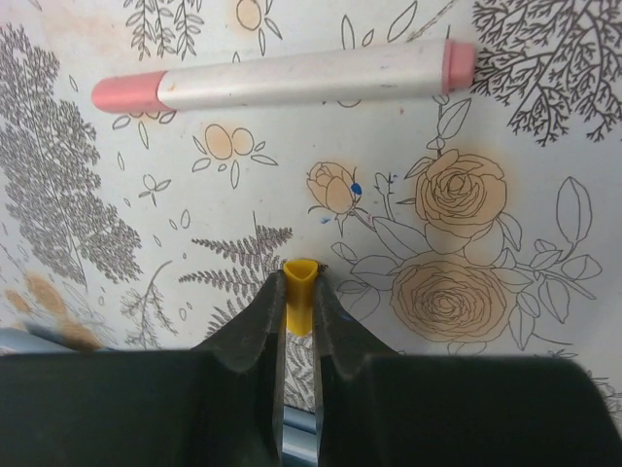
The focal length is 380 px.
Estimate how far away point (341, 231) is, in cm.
13.6
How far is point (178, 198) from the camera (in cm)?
15.6
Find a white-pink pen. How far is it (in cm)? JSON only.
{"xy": [420, 68], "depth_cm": 9.1}
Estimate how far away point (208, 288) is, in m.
0.178
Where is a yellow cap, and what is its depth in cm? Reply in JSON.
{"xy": [301, 271], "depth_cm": 14.7}
